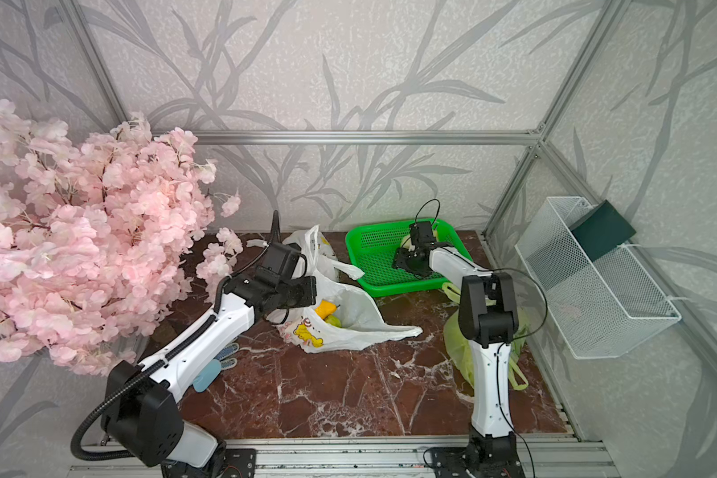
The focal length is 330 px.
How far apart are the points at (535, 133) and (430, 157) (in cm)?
29.0
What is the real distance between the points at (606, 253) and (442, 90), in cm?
56.0
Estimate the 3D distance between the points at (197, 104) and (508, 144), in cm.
92.4
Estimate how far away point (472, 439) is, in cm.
68.9
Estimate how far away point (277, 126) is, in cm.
95.6
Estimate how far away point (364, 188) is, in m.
1.139
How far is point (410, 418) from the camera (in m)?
0.821
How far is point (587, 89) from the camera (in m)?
0.822
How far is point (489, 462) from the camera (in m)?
0.677
